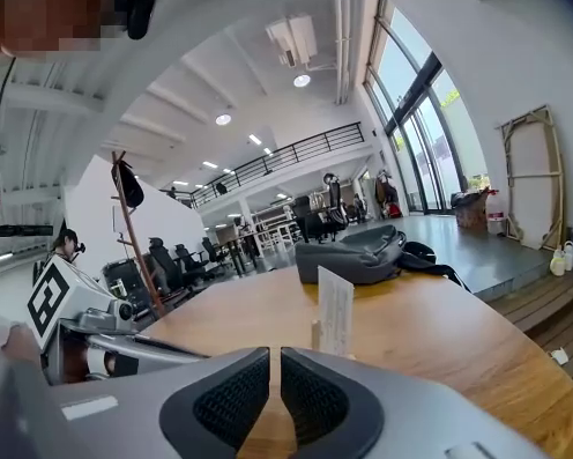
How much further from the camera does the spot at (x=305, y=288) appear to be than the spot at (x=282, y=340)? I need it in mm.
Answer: 228
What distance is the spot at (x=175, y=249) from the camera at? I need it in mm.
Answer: 3680
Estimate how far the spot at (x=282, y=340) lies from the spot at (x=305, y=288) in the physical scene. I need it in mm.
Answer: 238
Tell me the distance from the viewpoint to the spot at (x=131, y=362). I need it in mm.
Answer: 67
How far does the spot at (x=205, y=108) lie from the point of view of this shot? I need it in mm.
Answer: 4485
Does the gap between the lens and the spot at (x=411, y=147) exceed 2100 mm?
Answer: yes
